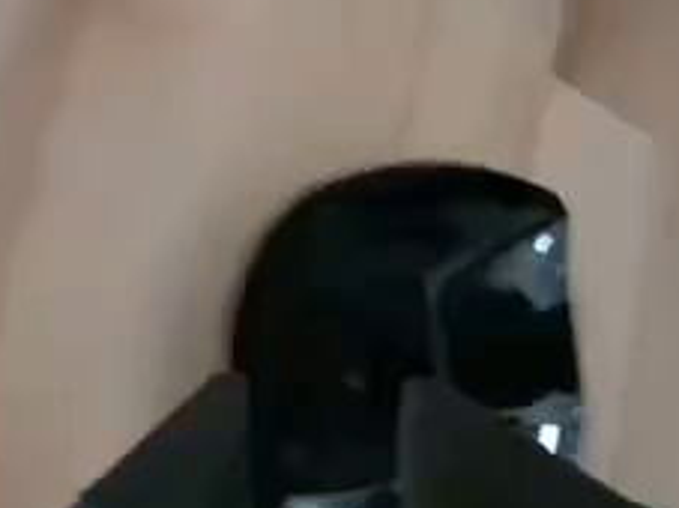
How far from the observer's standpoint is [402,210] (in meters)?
0.190

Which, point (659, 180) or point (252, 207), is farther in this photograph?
point (659, 180)

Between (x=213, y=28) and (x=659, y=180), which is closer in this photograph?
(x=213, y=28)

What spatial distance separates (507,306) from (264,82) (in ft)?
0.225

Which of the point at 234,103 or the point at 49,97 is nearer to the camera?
the point at 49,97

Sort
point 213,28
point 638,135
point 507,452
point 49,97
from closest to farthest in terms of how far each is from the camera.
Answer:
1. point 507,452
2. point 49,97
3. point 213,28
4. point 638,135

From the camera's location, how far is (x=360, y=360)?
0.173 metres

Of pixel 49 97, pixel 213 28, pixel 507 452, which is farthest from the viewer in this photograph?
pixel 213 28

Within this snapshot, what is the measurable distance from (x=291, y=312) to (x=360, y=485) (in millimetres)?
33

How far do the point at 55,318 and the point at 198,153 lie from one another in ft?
0.147

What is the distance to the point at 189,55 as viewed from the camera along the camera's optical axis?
19.6 cm

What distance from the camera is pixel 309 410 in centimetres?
16.9

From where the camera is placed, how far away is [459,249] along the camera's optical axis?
0.626ft

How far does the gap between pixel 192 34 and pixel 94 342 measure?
6.6cm

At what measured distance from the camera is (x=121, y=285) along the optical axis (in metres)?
0.182

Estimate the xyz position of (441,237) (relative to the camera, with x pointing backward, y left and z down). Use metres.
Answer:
(-0.190, -0.019, -0.003)

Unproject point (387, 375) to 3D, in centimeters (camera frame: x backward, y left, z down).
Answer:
(-17.4, -0.8, 2.2)

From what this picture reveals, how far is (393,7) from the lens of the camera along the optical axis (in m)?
0.229

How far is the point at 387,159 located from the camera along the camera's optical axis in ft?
0.732

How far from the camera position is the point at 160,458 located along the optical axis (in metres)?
0.080

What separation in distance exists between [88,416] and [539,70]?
0.487ft

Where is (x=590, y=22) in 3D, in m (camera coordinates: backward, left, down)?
(-0.270, -0.067, -0.063)

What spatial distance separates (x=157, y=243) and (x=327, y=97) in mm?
54
